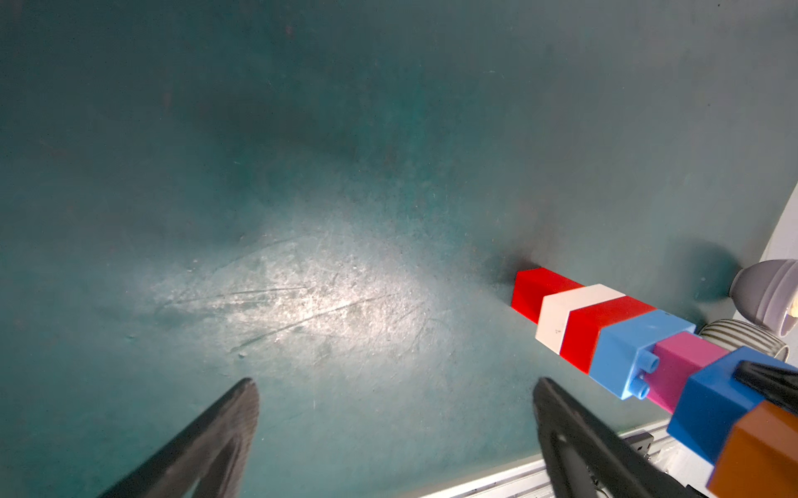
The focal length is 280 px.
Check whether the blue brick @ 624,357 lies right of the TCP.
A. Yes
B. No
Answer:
A. Yes
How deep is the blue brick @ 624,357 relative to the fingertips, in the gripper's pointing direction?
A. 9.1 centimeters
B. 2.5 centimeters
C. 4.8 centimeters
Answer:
C. 4.8 centimeters
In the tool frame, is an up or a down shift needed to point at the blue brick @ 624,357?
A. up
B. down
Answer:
B. down
